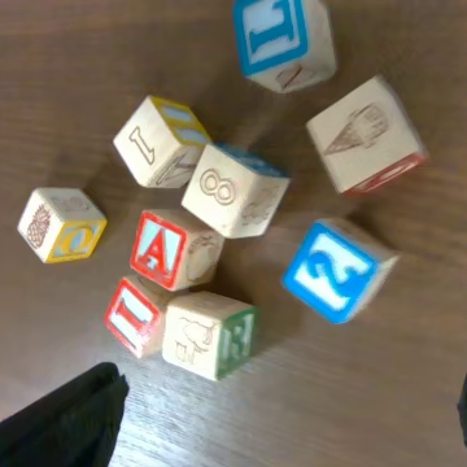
If this photo were turned upside down, which would then appear higher in it: the ice-cream cube at (367, 134) or the blue-faced cube at (340, 270)? the blue-faced cube
If each object's y is its pixel distance from the top edge of the image, which is nearer zero, the blue-faced cube at (340, 270) or the ice-cream cube at (367, 134)? the ice-cream cube
